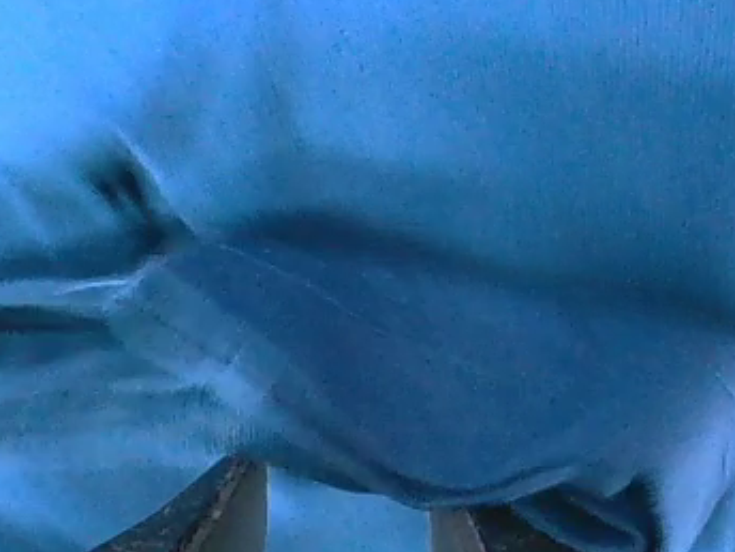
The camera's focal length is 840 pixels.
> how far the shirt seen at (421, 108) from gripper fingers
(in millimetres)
From the fingertips, the distance to the shirt seen at (421, 108) comes to 62 mm.
